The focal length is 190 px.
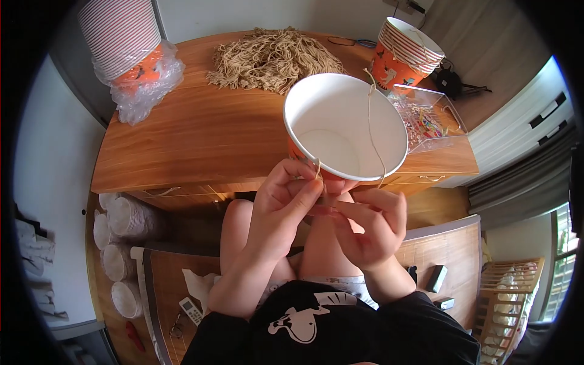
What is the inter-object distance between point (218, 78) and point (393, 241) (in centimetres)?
47.3

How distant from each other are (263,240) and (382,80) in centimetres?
46.0

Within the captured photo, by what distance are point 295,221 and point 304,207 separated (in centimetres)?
1.7

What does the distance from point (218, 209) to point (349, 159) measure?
447 mm

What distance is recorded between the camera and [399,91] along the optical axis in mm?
385

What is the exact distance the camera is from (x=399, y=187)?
0.65 m

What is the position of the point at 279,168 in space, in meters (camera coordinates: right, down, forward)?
(-0.021, -0.023, 0.203)

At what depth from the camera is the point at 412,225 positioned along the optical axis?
129.8 centimetres

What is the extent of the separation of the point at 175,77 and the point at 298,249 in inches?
24.35

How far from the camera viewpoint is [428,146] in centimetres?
38.7

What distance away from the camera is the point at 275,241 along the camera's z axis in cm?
19.2

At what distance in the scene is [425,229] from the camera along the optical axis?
73.2 centimetres

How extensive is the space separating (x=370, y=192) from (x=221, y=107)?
33.6 centimetres

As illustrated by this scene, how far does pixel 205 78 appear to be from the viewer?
362 millimetres

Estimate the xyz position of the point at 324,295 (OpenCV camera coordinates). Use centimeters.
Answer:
(5.9, 25.1, 38.9)

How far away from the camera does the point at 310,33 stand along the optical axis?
1.498 ft

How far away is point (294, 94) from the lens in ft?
0.68

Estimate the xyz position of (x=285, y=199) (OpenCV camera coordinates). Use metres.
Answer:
(-0.015, 0.010, 0.205)
